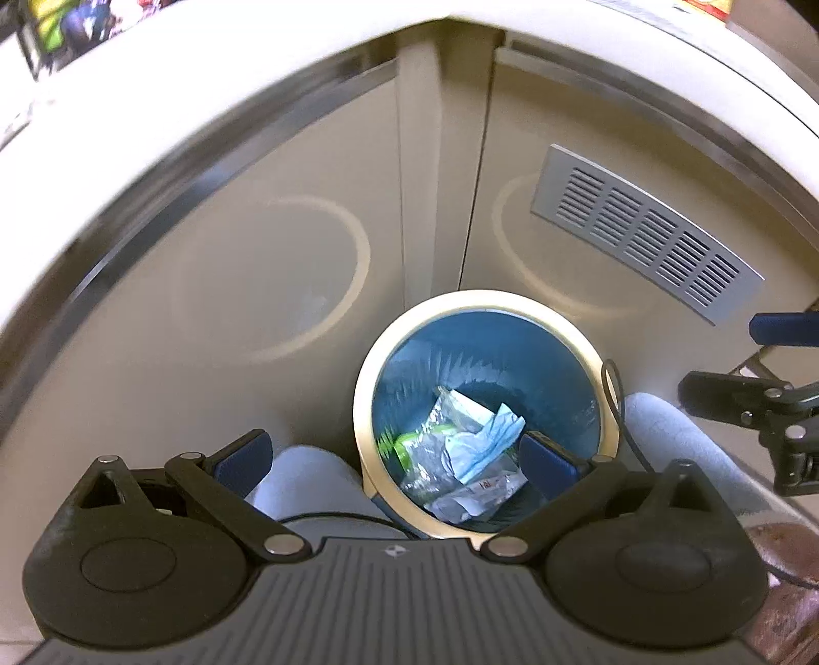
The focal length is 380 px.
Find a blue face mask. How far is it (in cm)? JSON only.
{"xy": [492, 440], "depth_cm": 52.9}
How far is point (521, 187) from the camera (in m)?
0.326
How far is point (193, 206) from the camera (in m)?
0.154
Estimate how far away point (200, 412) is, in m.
0.234
